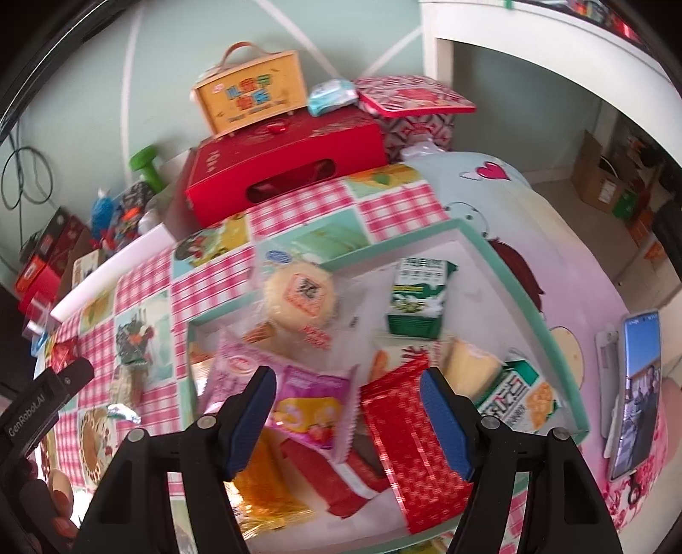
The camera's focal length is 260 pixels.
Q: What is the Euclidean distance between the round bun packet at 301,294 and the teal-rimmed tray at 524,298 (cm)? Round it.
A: 19 cm
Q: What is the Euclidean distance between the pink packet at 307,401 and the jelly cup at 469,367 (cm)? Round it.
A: 11 cm
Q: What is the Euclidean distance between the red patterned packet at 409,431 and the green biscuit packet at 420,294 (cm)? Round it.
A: 10 cm
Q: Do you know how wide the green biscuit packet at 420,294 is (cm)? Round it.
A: 4 cm
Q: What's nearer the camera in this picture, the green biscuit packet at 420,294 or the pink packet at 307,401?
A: the pink packet
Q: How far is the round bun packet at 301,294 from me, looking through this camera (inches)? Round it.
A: 8 in
